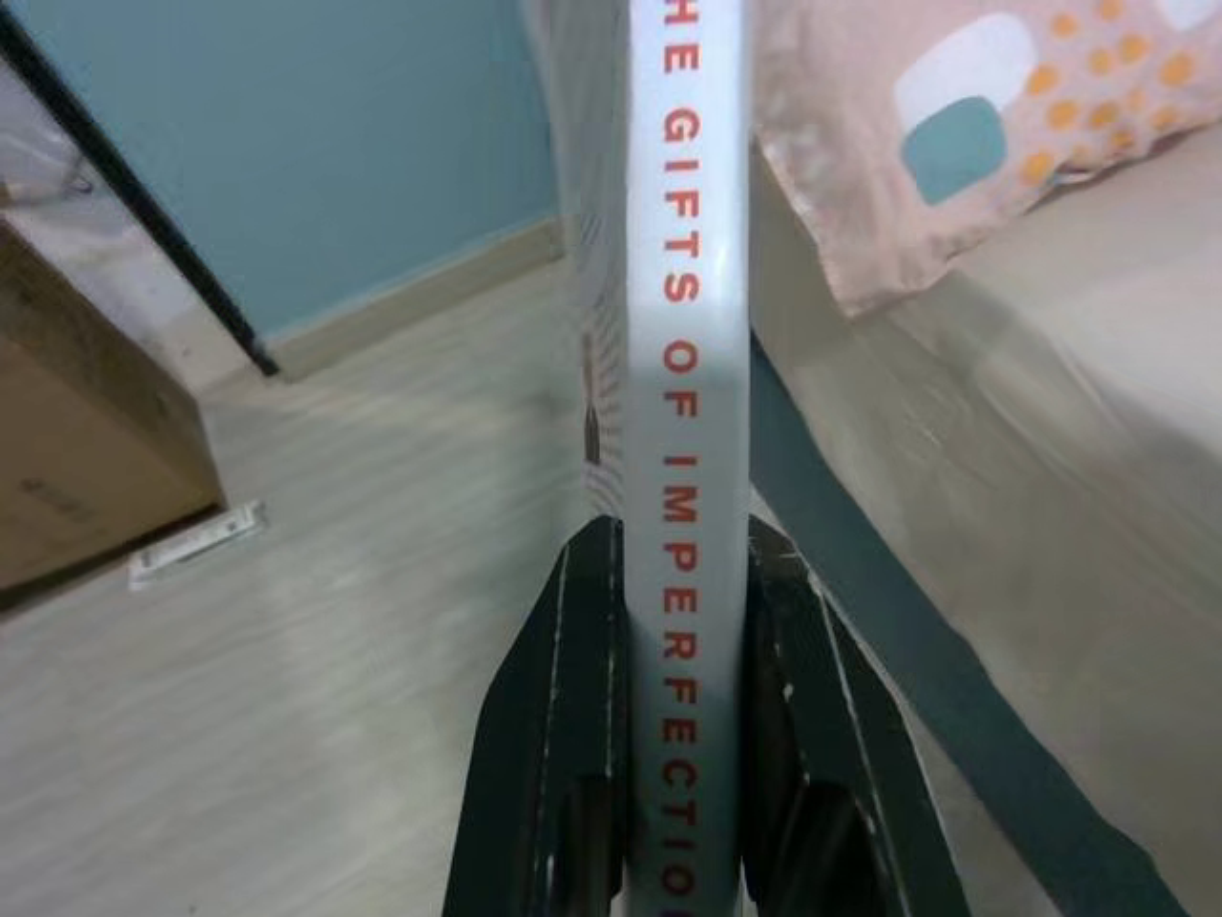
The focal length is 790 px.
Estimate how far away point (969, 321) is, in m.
0.431
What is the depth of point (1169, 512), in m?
0.354
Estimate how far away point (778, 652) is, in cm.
7.0
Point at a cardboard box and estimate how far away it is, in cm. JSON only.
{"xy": [104, 444], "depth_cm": 76.8}
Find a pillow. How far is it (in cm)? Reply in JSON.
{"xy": [919, 123], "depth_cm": 38.7}
